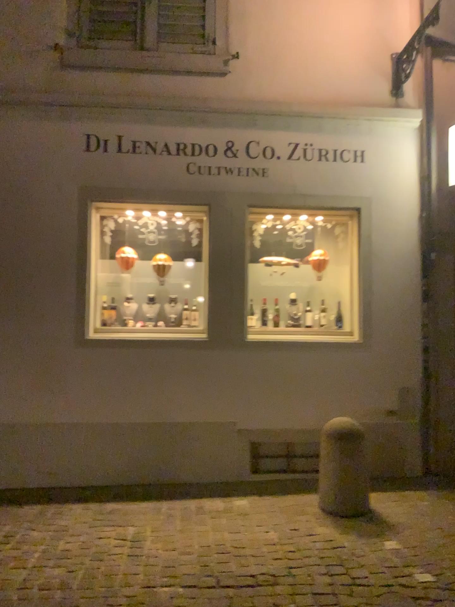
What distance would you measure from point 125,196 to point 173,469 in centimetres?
250

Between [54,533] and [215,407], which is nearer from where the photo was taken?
[54,533]

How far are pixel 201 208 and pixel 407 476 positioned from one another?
10.1 ft

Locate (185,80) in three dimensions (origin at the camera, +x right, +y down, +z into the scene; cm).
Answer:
(-38, -197, 465)

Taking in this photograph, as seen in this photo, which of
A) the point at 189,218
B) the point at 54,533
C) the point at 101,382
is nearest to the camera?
the point at 54,533

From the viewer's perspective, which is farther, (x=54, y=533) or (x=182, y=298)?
(x=182, y=298)

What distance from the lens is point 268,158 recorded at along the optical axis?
4.73 m

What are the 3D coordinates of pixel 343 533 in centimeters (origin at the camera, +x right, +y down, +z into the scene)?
(79, 160, 345)

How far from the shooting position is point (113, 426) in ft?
14.8

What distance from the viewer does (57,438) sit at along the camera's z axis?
4461mm

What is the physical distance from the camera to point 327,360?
4703 mm

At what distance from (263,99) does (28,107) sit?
84.1 inches

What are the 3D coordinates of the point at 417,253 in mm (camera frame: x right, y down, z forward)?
(1766, -400, 4719)

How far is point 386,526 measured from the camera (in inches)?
140

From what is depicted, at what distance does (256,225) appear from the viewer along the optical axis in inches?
185

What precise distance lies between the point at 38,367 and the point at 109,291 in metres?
0.94

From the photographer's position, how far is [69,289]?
455 cm

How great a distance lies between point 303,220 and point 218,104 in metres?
1.34

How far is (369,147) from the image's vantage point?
4.80m

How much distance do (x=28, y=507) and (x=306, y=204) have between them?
3.51m

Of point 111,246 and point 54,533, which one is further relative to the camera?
point 111,246

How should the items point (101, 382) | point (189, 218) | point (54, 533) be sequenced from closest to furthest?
point (54, 533) < point (101, 382) < point (189, 218)

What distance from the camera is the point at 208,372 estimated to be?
460 cm
